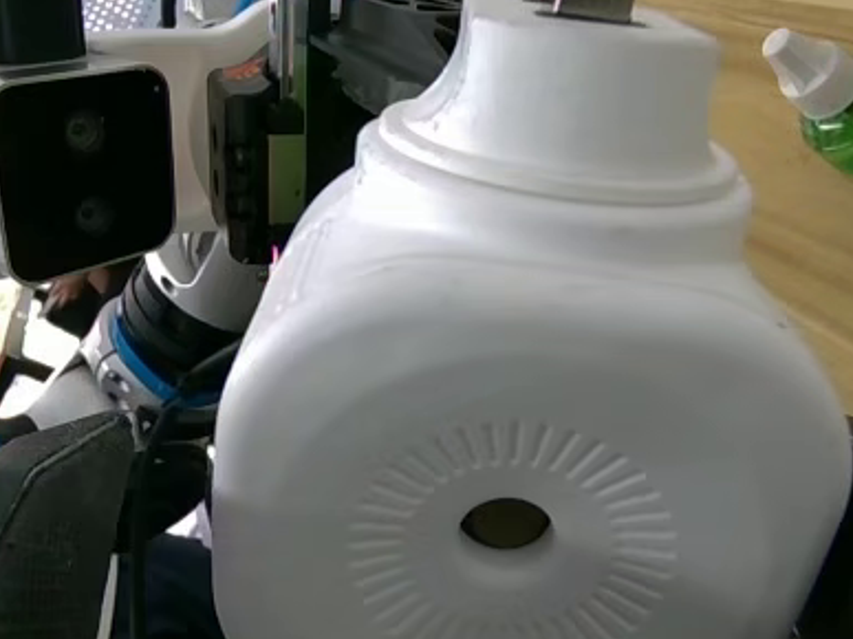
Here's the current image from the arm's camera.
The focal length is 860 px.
<question>Compute the real length of the white cap at pixel column 836, row 98. (Unit: mm)</question>
<answer>46</answer>
<question>Can I get the width of the white cap at pixel column 836, row 98? (Unit: mm)</question>
<answer>29</answer>
<question>How much distance lies between the heater at pixel column 516, row 481 and the white cap at pixel column 836, row 98, point to point? (Unit: mm)</question>
<answer>365</answer>
